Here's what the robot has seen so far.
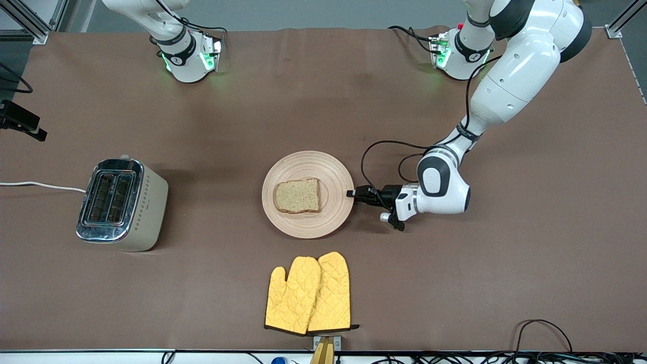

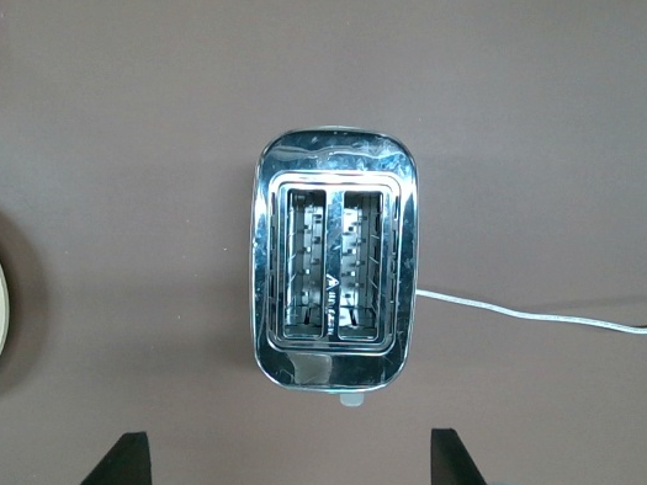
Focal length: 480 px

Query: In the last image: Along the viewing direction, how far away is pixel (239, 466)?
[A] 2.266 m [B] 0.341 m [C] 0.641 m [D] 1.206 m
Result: C
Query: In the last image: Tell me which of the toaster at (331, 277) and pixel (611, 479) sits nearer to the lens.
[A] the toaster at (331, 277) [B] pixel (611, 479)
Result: A
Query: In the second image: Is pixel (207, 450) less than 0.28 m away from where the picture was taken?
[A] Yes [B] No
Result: B
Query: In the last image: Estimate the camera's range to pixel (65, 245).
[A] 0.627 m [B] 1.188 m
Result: A
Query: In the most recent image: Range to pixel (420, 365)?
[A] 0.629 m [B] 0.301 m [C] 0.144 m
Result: A
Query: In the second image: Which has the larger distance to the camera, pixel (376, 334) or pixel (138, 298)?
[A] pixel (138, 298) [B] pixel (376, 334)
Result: A
